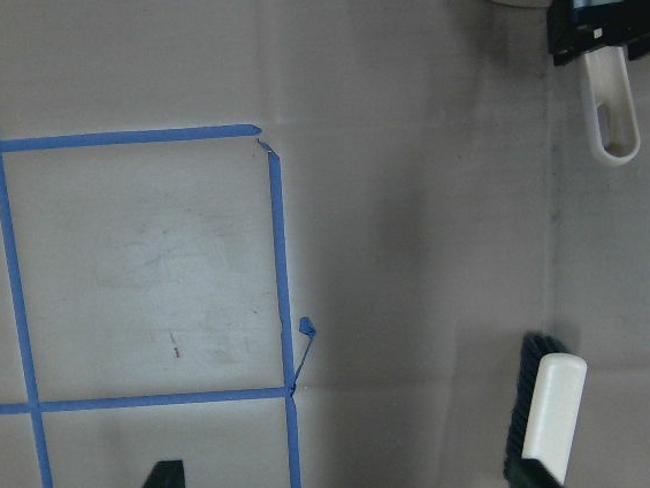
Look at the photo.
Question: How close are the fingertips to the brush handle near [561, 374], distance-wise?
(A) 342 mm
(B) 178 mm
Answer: A

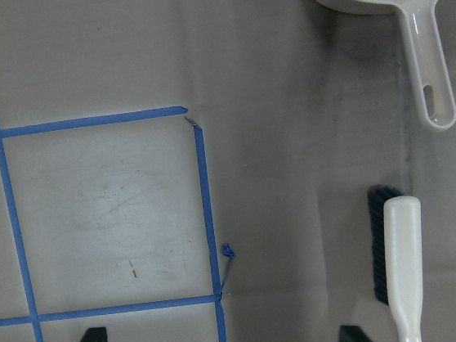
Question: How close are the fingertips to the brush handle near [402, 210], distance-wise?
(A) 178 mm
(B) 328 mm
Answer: B

